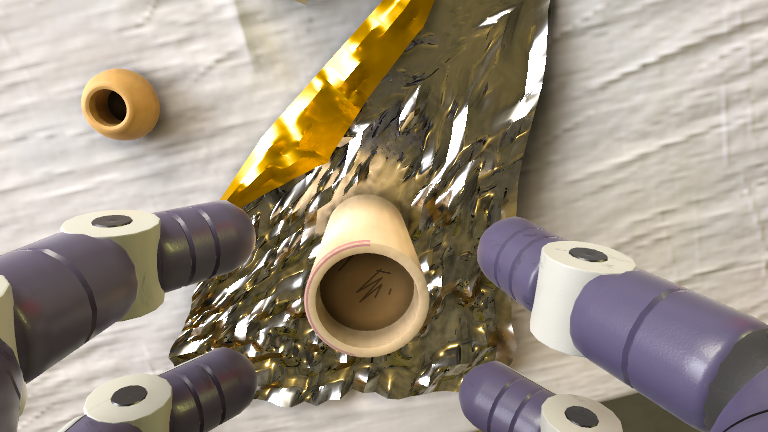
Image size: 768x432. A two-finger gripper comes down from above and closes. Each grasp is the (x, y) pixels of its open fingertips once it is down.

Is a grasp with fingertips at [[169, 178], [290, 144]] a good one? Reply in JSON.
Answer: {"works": false, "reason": "misses"}

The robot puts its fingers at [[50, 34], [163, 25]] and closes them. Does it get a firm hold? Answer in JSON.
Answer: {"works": false, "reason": "misses"}

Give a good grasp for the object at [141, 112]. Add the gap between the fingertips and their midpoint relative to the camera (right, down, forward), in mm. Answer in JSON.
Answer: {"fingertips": [[109, 45], [144, 156]], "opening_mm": 56, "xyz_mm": [-130, -57, 268]}

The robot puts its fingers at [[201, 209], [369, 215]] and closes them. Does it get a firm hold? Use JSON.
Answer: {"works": false, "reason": "finger_hits_object"}

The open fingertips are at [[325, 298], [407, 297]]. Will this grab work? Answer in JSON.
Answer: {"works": false, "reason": "too_narrow"}

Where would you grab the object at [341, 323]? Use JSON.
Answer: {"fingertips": [[286, 270], [446, 270]]}

